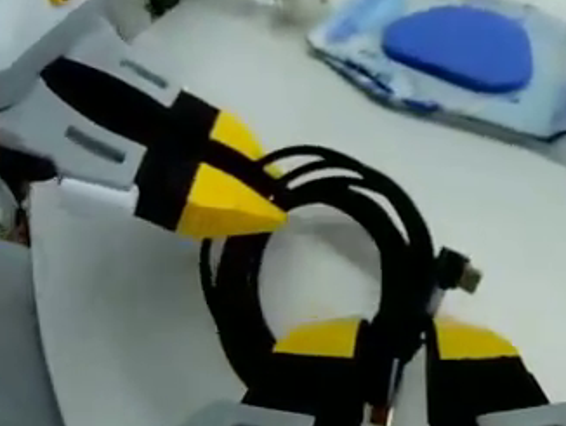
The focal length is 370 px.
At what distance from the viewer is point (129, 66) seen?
15.3 centimetres

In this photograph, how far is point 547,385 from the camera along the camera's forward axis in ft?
0.338

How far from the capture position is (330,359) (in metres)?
0.086

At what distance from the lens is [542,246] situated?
13.0cm

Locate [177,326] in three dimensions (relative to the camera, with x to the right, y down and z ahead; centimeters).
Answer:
(-6.1, 6.3, 19.4)

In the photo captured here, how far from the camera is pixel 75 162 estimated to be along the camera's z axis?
11.7 centimetres

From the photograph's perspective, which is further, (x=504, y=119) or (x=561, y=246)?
(x=504, y=119)

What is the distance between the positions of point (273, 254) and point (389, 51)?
0.500 ft

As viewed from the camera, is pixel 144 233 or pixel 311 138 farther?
pixel 144 233

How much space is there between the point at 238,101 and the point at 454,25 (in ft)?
0.555

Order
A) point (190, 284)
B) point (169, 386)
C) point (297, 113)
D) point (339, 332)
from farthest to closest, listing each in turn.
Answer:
point (297, 113), point (190, 284), point (169, 386), point (339, 332)

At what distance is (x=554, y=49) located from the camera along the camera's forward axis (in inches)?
6.38

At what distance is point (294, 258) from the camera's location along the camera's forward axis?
184 mm

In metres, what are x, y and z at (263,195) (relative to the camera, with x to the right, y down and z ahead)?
(-0.009, -0.008, 0.173)

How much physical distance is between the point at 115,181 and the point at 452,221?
0.142 metres

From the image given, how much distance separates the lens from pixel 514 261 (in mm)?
133

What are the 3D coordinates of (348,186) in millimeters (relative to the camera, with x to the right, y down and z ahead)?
(29, -12, 162)

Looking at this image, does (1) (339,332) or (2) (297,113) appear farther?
(2) (297,113)

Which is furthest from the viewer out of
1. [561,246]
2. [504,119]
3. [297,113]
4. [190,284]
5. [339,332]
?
[297,113]

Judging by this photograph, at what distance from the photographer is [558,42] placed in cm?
16.3

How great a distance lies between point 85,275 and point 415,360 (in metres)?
0.237

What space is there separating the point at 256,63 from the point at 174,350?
23.1 centimetres
